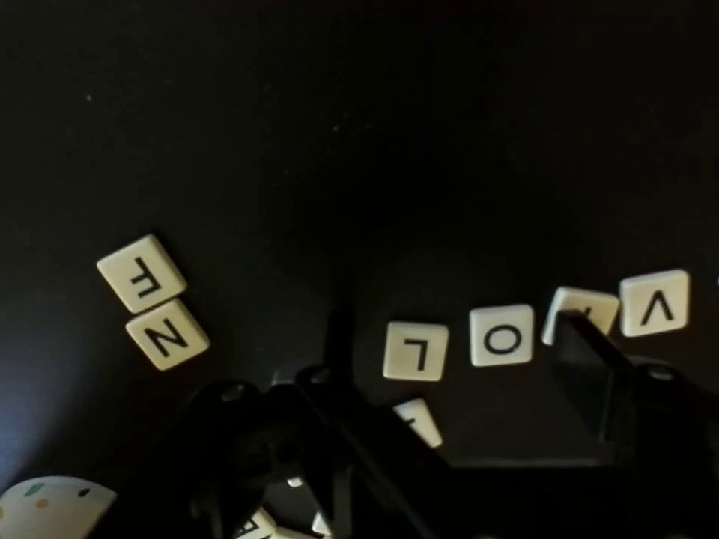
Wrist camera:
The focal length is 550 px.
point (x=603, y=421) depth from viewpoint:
135 mm
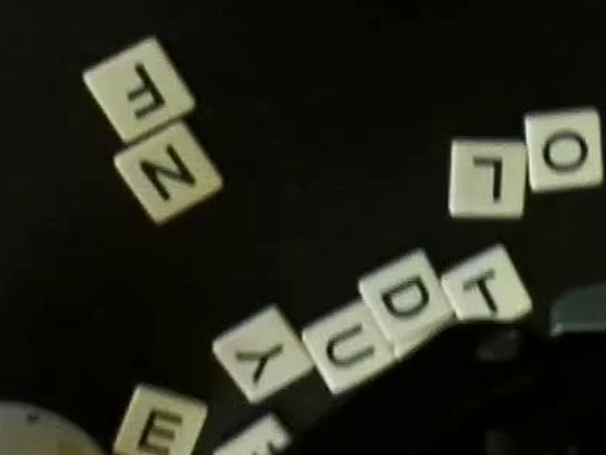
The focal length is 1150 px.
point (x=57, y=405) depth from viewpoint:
312 mm
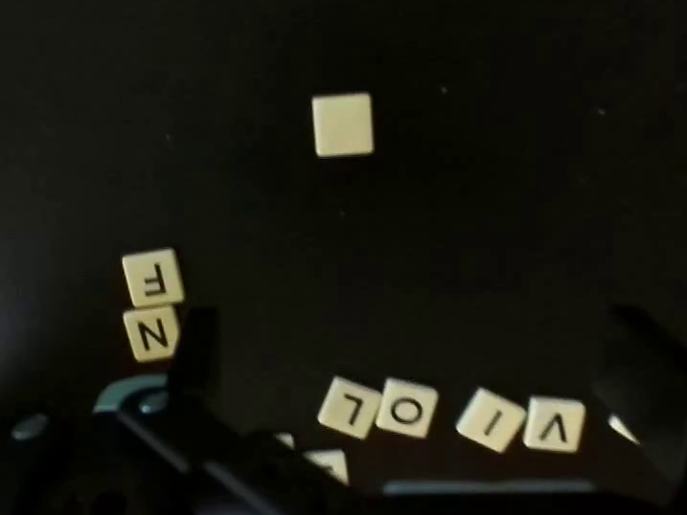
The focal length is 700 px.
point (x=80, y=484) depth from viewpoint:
107 mm
